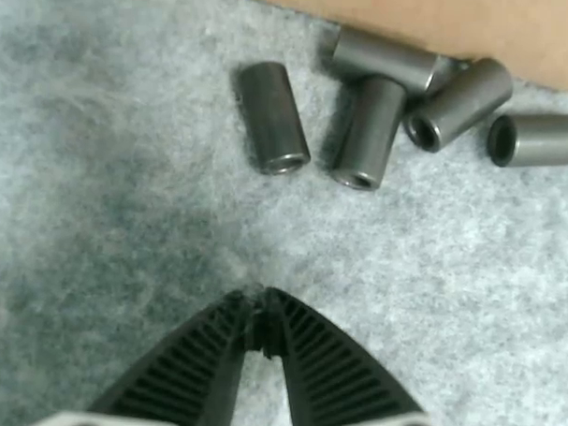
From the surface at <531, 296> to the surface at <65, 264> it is 153 millimetres.
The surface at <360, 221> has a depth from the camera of 143 millimetres.
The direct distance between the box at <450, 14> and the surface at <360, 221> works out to 72 millimetres.
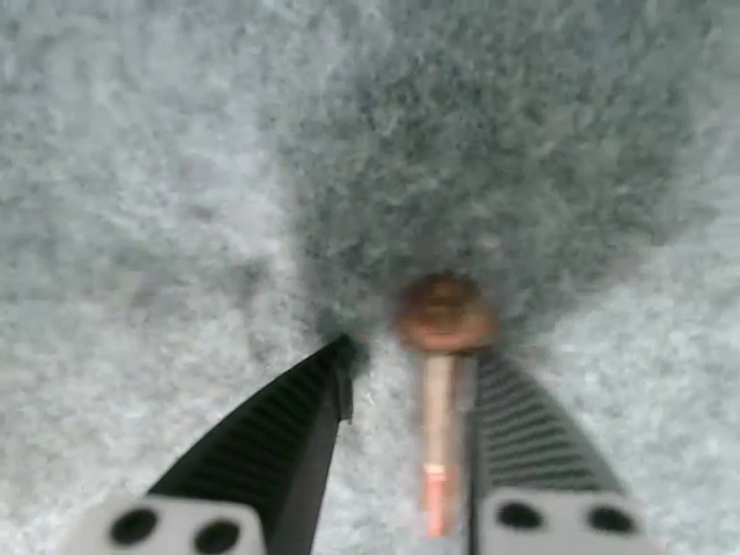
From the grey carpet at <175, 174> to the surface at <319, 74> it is 34 millimetres.
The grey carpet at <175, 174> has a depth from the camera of 102 millimetres.
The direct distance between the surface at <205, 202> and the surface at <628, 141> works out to 84 millimetres.
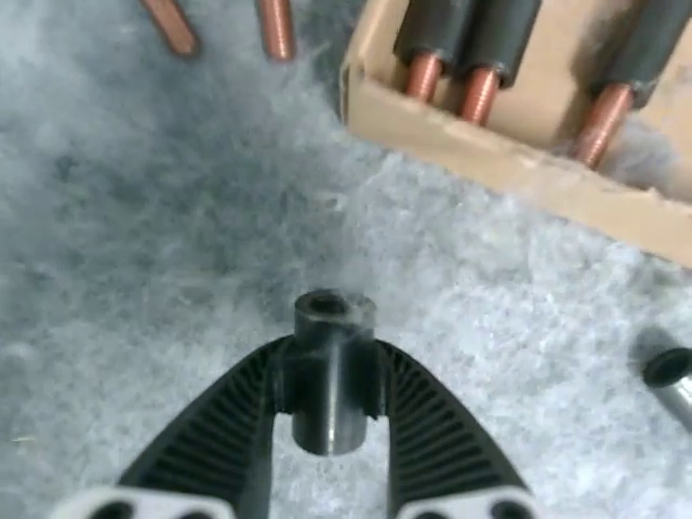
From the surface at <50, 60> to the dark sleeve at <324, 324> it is 128 millimetres.
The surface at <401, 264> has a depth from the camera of 156 millimetres.
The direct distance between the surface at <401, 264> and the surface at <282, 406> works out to 63 millimetres.
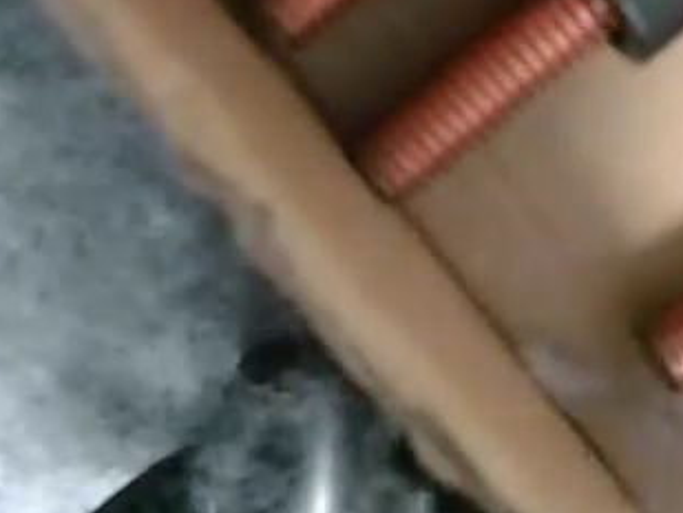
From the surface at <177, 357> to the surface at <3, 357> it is 17 millimetres.
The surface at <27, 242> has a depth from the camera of 95 millimetres.
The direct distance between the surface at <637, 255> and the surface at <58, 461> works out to 63 millimetres.
